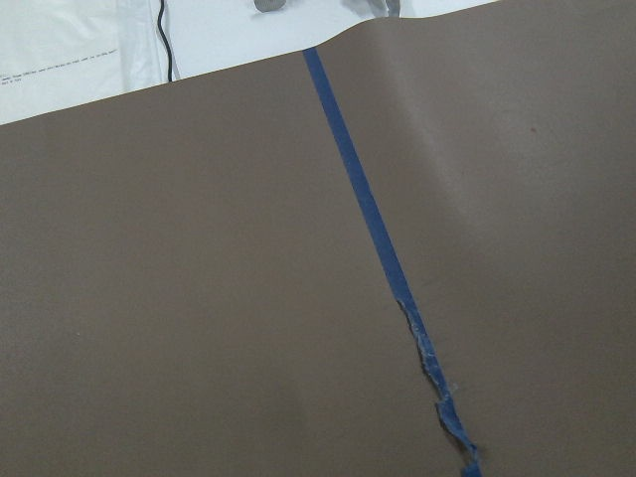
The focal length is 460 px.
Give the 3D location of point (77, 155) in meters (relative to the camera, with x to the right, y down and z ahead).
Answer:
(-0.165, -0.059, 0.315)

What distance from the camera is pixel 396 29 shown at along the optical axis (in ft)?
1.126

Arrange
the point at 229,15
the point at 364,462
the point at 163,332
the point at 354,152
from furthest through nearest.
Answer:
the point at 229,15
the point at 354,152
the point at 163,332
the point at 364,462

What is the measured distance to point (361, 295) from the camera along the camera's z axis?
0.265 metres

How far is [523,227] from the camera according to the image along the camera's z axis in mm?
277

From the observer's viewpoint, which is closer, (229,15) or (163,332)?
(163,332)

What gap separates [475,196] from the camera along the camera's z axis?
286 mm

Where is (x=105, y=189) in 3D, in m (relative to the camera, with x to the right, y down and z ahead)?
(-0.140, -0.034, 0.304)

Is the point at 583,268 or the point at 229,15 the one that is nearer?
the point at 583,268

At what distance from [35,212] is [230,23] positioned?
308 millimetres

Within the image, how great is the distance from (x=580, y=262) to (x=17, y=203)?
1.157ft

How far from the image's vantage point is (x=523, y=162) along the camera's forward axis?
0.295 meters

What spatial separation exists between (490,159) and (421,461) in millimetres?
185

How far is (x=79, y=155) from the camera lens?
31.5cm

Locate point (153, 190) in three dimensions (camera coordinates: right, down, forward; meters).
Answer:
(-0.108, -0.033, 0.301)

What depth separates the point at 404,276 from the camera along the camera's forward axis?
0.878 feet

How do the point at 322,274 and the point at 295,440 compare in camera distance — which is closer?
the point at 295,440

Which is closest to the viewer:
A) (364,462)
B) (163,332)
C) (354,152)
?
(364,462)

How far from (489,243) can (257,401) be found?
0.524 feet

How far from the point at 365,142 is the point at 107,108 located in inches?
7.28

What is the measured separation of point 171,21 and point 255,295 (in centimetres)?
37.9

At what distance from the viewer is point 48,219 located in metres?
0.297

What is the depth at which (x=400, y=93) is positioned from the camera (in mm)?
320
